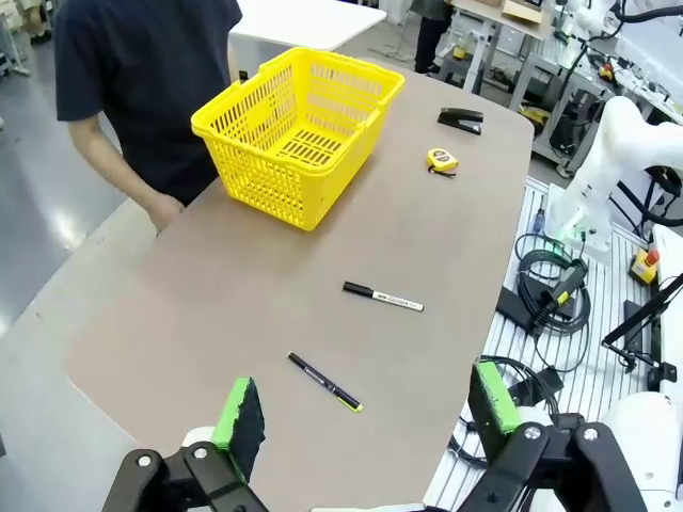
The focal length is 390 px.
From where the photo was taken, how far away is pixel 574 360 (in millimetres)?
747

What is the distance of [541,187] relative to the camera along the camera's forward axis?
1.064 m

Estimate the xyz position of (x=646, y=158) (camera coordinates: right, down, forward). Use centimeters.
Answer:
(69.1, -22.8, 65.7)

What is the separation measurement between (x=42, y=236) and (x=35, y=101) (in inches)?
73.20

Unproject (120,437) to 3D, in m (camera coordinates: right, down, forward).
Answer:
(-0.834, 0.678, 1.193)

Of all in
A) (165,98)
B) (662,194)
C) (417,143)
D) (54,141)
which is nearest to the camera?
(165,98)

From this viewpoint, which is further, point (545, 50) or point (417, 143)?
point (545, 50)

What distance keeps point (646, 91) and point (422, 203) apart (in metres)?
2.034

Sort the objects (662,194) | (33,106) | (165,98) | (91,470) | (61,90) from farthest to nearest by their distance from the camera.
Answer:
(33,106)
(662,194)
(91,470)
(165,98)
(61,90)

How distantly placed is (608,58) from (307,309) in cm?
258.9

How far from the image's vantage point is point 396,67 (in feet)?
3.612

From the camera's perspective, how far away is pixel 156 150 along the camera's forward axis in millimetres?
783

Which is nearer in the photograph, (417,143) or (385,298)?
(385,298)

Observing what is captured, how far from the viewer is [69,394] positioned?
4.098 ft

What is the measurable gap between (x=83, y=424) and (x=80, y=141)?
1144 mm

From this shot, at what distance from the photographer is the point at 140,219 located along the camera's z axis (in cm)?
179.8

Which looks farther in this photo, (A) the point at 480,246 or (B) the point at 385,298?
(A) the point at 480,246

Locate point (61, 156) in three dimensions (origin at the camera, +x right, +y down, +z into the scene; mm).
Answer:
(-1885, -697, 2075)

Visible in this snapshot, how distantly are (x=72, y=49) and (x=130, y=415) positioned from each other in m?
0.640

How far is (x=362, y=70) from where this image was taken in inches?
28.11

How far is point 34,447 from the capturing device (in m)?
1.086

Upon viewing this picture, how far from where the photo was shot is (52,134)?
221.8 centimetres

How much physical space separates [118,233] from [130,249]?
0.462 feet
